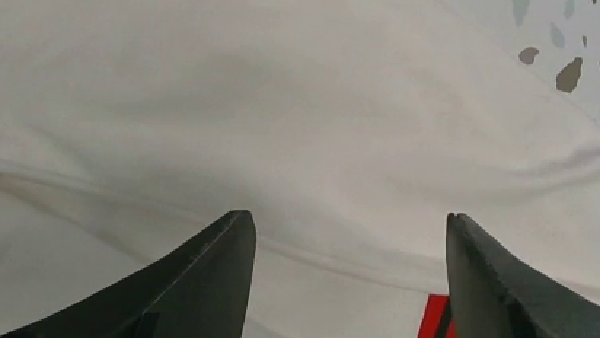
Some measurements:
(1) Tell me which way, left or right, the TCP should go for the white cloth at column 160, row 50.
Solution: Going by the photo, left.
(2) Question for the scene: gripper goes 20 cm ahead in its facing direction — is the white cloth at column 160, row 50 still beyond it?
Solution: No
